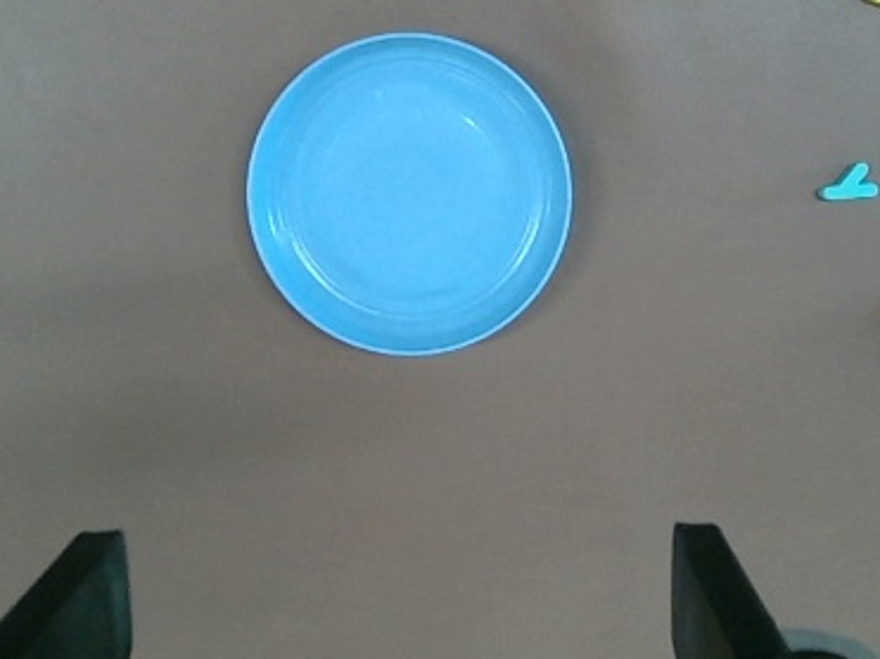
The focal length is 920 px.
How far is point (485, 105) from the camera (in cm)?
56.9
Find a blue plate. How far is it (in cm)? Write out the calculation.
Position in the image: (411, 174)
Endpoints: (247, 194), (570, 194)
Span in the image = 570 − 247 = 323 px
Real span ≈ 19.7 cm
Depth = focal length × real span / span in the image = 920 × 19.7 / 323 = 56.1 cm
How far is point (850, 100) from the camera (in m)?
0.58
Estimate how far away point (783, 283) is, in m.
0.59
